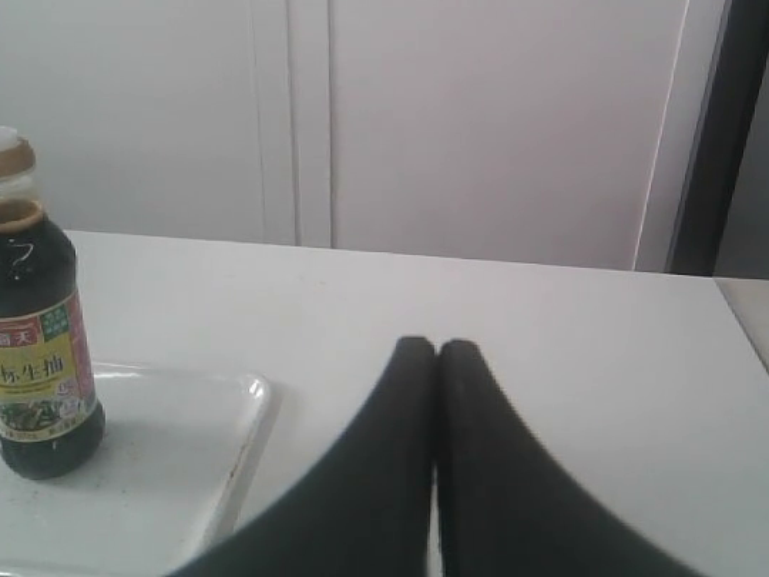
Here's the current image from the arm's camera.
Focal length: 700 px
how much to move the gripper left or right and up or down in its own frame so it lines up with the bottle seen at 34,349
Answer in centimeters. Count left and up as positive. [24.3, -16.3]
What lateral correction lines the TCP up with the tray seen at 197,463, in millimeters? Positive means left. 165
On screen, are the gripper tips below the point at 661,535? no
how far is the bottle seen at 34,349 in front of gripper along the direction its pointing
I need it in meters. 0.278
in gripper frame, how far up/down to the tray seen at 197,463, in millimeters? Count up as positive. -273
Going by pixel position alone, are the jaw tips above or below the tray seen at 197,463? above
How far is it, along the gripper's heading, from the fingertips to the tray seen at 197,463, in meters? 0.304
